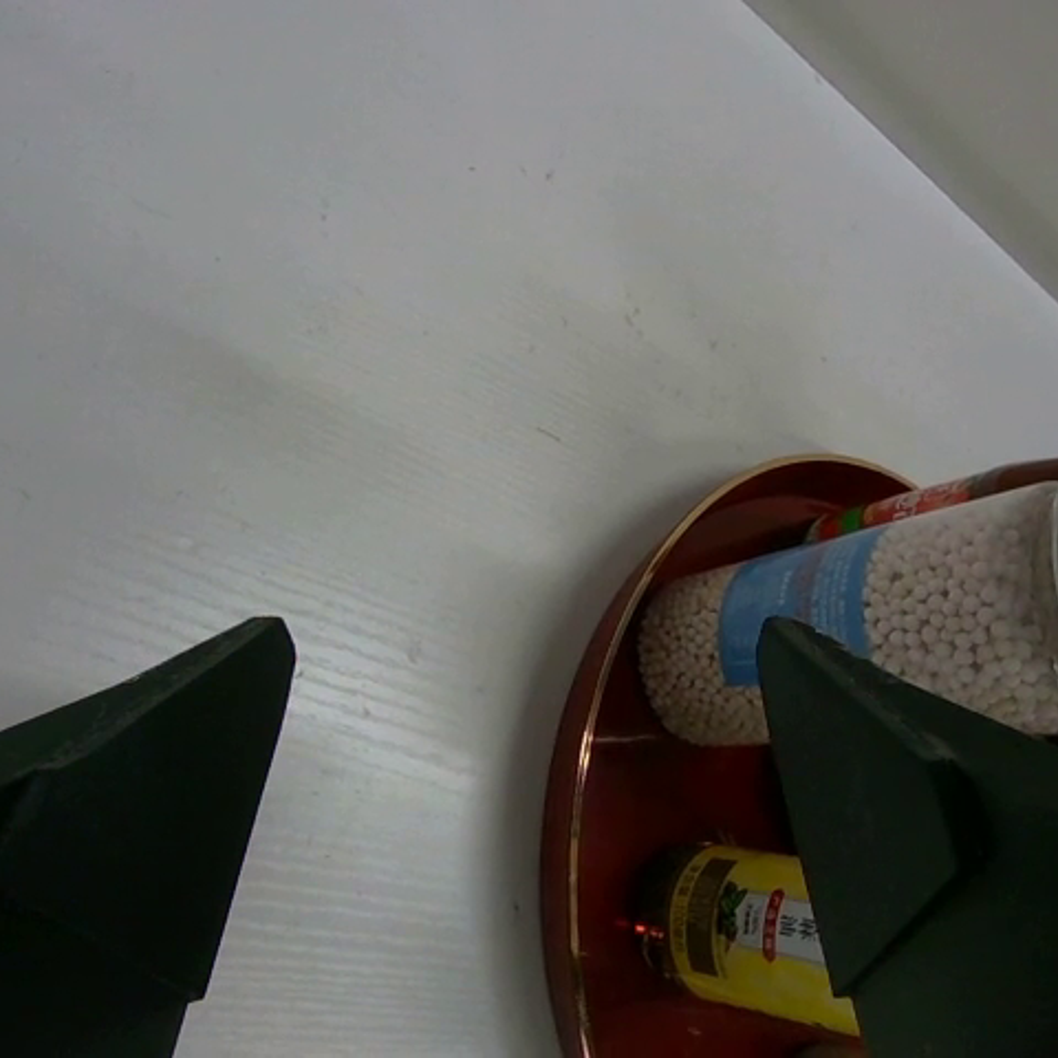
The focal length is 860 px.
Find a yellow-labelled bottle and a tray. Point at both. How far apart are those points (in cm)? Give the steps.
Yellow-labelled bottle: pixel (724, 915), depth ≈ 23.3 cm
Tray: pixel (631, 794), depth ≈ 27.2 cm
Offset in the image plane ≈ 3.1 cm
Depth offset = 27.2 - 23.3 = 3.9 cm
Distance = sqrt(offset in the image plane^2 + depth offset^2) = sqrt(3.1^2 + 3.9^2) = 5.0 cm
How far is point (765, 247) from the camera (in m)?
0.383
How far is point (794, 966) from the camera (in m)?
0.215
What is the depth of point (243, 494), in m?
0.224
